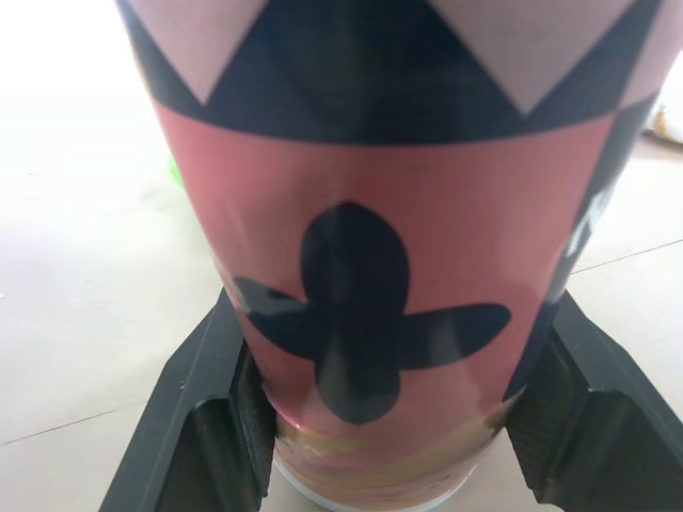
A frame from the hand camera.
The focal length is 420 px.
Estimate how far from the lens the surface at column 565, row 475 is. Answer in cm. No need to be exact. Answer in a sentence. -> The estimated depth of the surface at column 565, row 475 from the camera is 6 centimetres.
Estimate how far from the lens the surface at column 565, row 31 is. Answer in cm. No need to be exact. Answer in a sentence. -> The image puts the surface at column 565, row 31 at a depth of 4 centimetres.
How far off is the surface at column 399, row 463 from whoever took this picture in cm? No need to be exact. Answer in a sentence. -> Seen from the camera, the surface at column 399, row 463 lies at a depth of 7 centimetres.
Please report the distance between the lens and the surface at column 446, row 490. Answer in cm. No need to be exact. Answer in a sentence. -> The camera's distance to the surface at column 446, row 490 comes out to 8 centimetres.
